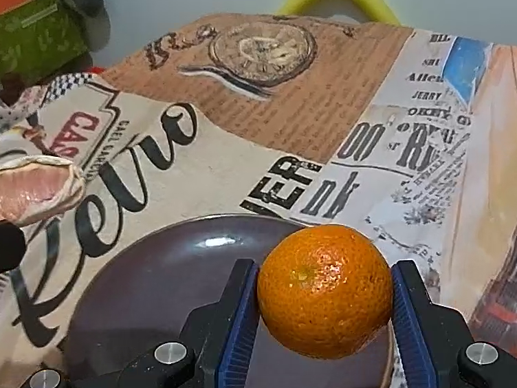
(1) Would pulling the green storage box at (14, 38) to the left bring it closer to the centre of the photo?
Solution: No.
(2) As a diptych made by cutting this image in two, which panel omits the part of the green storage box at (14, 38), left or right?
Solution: Right.
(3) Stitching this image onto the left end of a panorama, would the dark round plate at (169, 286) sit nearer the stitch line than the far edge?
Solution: No.
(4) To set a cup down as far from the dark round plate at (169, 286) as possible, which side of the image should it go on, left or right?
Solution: Right.
